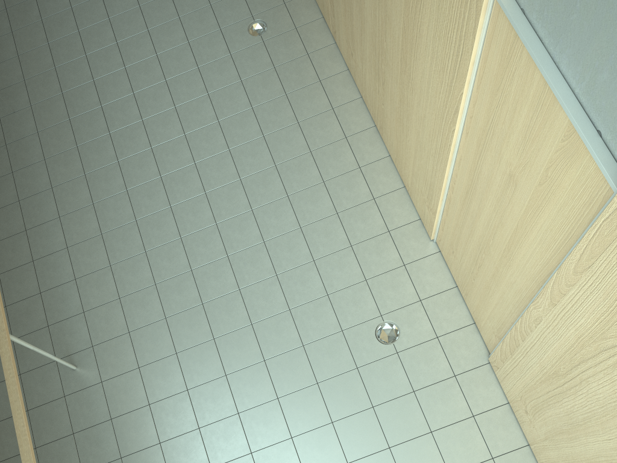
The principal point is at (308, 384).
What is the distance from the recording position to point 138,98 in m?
4.73

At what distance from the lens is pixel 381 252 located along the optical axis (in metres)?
4.08

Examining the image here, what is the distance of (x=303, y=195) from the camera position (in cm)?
429

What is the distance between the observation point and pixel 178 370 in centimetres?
405

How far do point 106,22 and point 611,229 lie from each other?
17.4ft

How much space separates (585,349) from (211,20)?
466 centimetres

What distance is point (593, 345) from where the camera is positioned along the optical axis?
2.30 meters

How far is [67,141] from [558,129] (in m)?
4.36

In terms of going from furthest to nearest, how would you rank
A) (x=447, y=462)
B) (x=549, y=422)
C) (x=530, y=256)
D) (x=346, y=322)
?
(x=346, y=322) → (x=447, y=462) → (x=549, y=422) → (x=530, y=256)

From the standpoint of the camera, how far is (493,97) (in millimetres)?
2404

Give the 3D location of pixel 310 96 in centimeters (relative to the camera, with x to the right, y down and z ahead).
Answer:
(1, -254, 451)

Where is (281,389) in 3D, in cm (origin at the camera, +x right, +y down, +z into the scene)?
(-21, 3, 391)

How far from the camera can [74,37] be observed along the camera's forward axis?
5000 millimetres

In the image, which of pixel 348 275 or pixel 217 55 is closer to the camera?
pixel 348 275

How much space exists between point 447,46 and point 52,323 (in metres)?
3.52

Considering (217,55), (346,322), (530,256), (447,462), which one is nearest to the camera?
(530,256)

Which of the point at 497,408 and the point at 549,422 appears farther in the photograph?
the point at 497,408

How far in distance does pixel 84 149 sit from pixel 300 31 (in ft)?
7.41

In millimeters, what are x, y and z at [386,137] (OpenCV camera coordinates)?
(636, -2018, 4174)

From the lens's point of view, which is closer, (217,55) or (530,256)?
(530,256)

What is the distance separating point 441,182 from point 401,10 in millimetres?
987

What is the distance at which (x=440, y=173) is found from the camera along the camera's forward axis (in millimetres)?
3328

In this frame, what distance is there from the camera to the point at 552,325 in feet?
8.57
